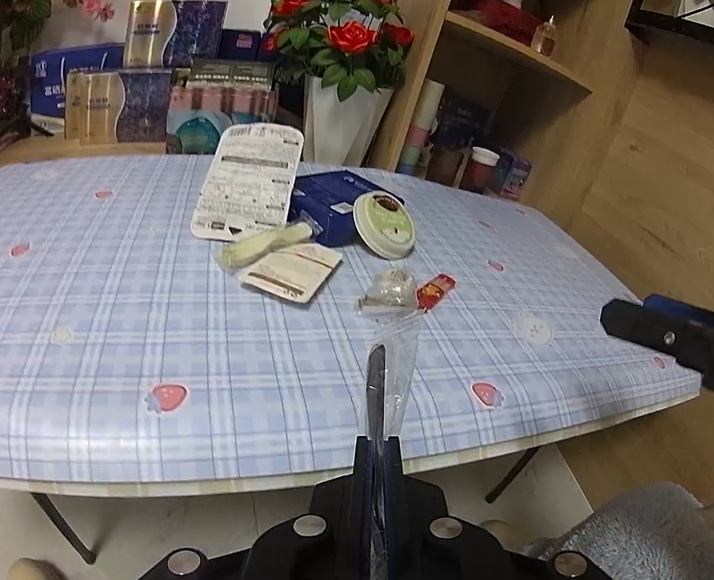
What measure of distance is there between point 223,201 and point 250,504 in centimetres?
53.8

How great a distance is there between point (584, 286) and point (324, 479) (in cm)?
55.7

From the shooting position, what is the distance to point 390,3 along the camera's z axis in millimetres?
624

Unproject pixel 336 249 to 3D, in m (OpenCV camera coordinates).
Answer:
(-0.024, -0.047, 0.471)

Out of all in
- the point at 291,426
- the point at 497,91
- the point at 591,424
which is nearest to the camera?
the point at 291,426

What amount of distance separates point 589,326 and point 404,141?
48.5cm

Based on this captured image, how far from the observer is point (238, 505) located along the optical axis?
648mm

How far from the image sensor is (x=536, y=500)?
78.4 centimetres

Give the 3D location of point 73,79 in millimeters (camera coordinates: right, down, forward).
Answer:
(-630, -495, 651)

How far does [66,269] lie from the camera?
1.085 ft

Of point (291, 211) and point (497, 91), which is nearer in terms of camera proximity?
point (291, 211)

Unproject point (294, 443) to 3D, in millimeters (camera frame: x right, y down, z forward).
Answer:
(-43, 101, 255)

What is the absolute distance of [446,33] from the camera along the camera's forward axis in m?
0.821

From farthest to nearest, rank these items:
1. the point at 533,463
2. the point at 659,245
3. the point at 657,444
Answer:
the point at 533,463
the point at 659,245
the point at 657,444

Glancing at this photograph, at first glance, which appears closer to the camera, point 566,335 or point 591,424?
point 591,424

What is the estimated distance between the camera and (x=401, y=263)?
485mm

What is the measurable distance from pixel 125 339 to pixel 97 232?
0.633ft

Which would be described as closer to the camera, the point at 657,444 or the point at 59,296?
the point at 59,296

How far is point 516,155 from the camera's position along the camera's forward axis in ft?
3.234

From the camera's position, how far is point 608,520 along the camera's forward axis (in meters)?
0.282

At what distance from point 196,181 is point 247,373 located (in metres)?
0.389

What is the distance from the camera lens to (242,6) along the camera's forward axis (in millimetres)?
804

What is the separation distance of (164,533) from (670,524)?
73.6 cm
